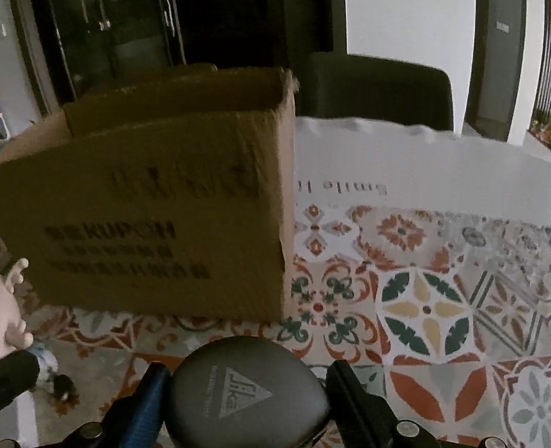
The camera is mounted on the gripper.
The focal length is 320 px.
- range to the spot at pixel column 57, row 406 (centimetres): 16.4
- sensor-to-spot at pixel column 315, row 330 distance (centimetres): 21.9
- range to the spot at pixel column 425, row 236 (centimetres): 30.0
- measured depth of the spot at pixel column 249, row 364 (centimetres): 9.6
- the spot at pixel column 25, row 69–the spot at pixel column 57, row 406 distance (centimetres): 182.6
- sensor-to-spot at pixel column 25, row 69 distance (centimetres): 116.3
